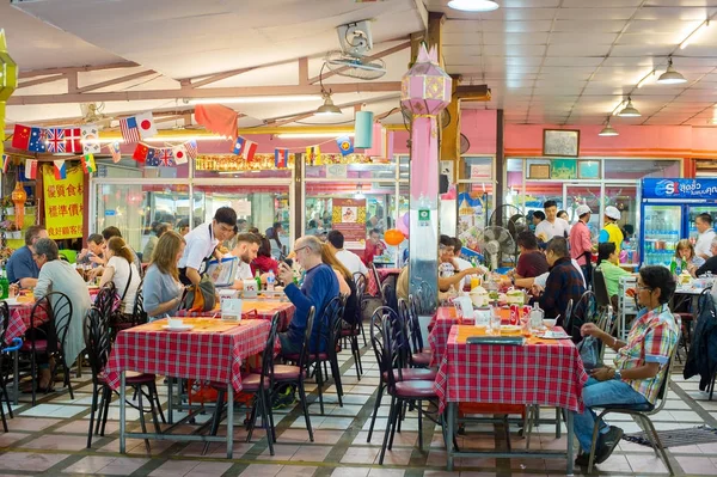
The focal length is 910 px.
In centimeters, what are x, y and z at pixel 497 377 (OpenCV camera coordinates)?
(79, 78, 516)

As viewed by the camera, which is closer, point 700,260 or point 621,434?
point 621,434

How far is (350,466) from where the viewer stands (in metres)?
5.55

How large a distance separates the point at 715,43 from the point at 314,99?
487 cm

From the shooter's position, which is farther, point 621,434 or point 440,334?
point 440,334

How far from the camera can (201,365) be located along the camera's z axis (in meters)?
5.57

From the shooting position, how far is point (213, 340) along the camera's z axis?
18.2ft

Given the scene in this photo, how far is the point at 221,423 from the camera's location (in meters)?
6.66

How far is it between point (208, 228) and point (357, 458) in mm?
3156

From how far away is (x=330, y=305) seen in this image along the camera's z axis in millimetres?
7008

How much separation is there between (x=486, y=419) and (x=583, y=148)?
1220 centimetres

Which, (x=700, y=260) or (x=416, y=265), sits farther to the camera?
(x=700, y=260)

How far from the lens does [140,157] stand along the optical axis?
1468 cm

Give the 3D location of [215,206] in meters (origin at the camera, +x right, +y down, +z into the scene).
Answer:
(-2.67, -0.60, 17.02)

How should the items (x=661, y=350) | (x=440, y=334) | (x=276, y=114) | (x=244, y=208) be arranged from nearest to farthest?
(x=661, y=350), (x=440, y=334), (x=276, y=114), (x=244, y=208)

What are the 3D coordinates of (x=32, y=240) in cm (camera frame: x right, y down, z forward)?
(-344, 3, 962)

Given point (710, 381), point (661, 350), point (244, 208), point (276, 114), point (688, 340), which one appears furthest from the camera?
point (244, 208)

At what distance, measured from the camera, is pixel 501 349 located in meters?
5.15

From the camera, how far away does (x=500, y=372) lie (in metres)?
5.16

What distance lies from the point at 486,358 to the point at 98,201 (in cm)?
1375

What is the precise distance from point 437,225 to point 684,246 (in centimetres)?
553

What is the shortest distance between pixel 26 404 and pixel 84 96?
12.9 ft

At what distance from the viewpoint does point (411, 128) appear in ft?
28.1
